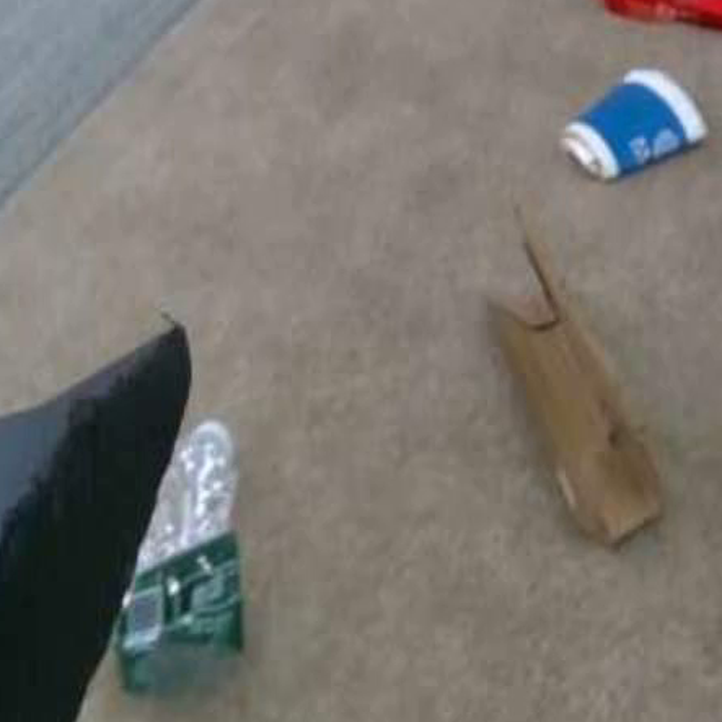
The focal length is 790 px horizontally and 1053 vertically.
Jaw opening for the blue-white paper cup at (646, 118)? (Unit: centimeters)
Edge to edge, the blue-white paper cup at (646, 118) spans 8.0 cm.
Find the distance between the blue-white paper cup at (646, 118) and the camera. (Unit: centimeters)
The blue-white paper cup at (646, 118) has a depth from the camera of 76.8 cm.
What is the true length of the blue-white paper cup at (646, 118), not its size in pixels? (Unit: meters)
The span of the blue-white paper cup at (646, 118) along its longest direction is 0.123 m.
